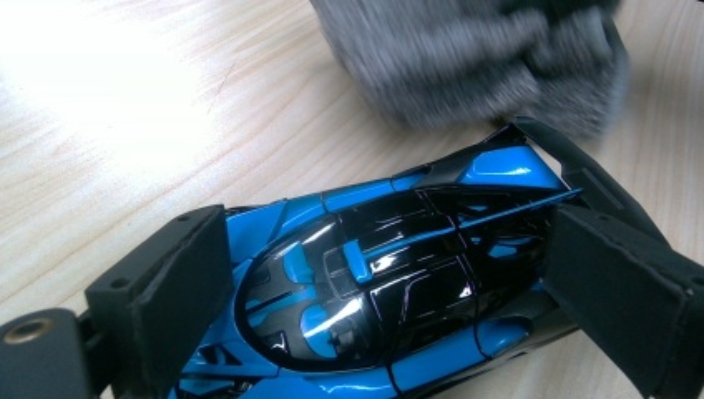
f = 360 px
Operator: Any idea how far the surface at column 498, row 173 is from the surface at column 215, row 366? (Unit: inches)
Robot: 3.9 inches
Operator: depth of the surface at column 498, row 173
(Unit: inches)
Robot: 4.7 inches
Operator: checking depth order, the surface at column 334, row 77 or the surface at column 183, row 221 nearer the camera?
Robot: the surface at column 183, row 221
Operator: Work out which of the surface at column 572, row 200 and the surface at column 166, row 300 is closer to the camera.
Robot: the surface at column 166, row 300
